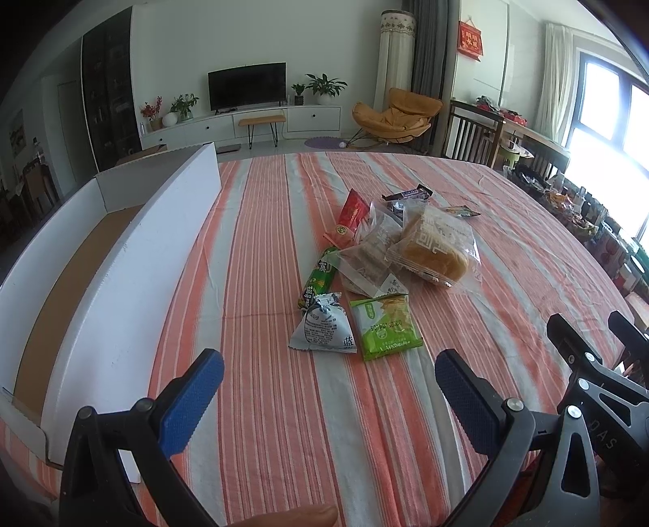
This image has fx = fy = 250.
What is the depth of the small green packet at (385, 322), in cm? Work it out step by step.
Physical size ≈ 5.2 cm
Opposite edges: (379, 296), (393, 352)
Apparent size = √((393 - 379)² + (352 - 296)²) = 58 px
Depth = focal length × physical size / apparent size = 250 × 5.2 / 58 = 22.4 cm
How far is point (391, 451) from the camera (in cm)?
15.0
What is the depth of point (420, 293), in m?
0.265
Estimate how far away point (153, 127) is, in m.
2.014
